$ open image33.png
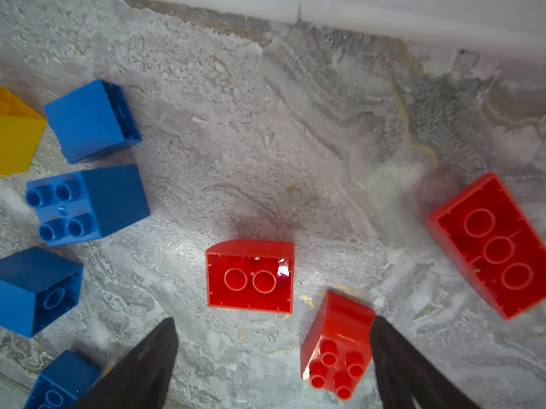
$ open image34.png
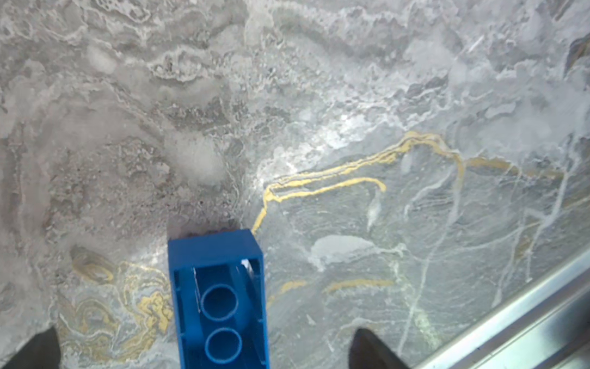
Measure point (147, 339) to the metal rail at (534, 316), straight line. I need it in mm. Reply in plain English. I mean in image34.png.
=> The 3D distance between point (147, 339) and the metal rail at (534, 316) comes to 181 mm.
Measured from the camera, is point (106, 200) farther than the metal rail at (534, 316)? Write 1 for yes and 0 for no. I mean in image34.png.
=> 0
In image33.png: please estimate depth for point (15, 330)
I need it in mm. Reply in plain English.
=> The depth of point (15, 330) is 140 mm.
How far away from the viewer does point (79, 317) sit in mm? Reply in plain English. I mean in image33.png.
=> Seen from the camera, point (79, 317) lies at a depth of 173 mm.
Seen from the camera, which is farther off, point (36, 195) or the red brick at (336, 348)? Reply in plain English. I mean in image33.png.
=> Between the red brick at (336, 348) and point (36, 195), the one that lies farther from the camera is the red brick at (336, 348).
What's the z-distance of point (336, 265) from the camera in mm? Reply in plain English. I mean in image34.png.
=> Point (336, 265) lies at roughly 167 mm from the camera.
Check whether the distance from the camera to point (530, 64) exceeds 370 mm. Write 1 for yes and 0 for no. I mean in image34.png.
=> 0
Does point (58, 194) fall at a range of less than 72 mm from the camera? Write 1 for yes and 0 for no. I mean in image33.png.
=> 0
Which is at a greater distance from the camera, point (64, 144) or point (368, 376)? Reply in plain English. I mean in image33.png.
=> Depth comparison of point (64, 144) and point (368, 376): the farther is point (368, 376).
